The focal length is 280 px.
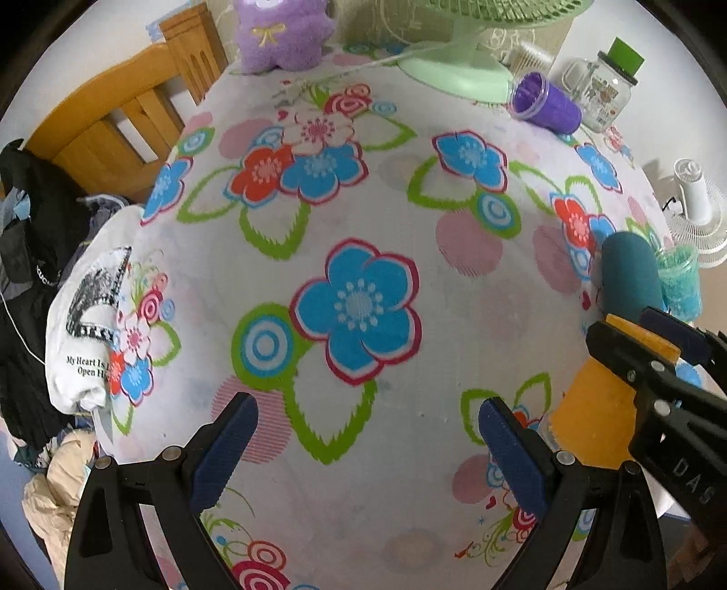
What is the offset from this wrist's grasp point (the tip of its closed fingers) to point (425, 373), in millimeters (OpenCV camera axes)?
(38, 2, 43)

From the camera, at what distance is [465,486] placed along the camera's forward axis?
15.6cm

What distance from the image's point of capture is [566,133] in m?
0.23

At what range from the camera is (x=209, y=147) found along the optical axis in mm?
220

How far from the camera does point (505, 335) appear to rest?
18.0 cm

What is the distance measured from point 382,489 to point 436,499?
3.8 cm

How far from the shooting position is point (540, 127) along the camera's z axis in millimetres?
241

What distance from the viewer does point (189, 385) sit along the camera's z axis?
0.17m

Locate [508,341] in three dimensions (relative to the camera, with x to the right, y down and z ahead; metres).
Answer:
(0.100, 0.018, 0.179)

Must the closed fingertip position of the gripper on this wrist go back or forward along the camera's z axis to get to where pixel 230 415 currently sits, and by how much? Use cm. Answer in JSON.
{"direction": "back", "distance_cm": 4.1}

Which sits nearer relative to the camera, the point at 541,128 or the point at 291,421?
the point at 291,421

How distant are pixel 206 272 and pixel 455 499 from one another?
0.24m

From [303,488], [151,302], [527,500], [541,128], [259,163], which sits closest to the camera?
[527,500]

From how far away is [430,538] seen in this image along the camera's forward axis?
146mm

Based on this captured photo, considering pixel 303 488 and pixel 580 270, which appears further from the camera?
pixel 580 270

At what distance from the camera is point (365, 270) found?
0.19 m

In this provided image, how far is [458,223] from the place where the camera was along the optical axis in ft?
0.65

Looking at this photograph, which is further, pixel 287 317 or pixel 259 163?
pixel 259 163

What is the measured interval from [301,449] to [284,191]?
19.4cm

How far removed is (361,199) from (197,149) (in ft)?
0.66

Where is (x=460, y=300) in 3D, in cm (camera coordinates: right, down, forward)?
(6.5, -1.1, 18.5)

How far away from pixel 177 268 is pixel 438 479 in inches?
9.86

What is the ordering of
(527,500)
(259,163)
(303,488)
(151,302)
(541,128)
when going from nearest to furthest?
(527,500)
(303,488)
(151,302)
(259,163)
(541,128)

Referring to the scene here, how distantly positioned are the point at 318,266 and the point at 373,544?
20.1 cm

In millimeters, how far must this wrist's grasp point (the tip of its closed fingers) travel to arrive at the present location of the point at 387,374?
45

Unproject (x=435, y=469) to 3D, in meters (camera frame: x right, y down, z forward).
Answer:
(0.046, 0.101, 0.159)

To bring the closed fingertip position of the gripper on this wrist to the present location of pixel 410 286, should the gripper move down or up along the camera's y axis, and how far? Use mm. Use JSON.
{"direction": "up", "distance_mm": 55}
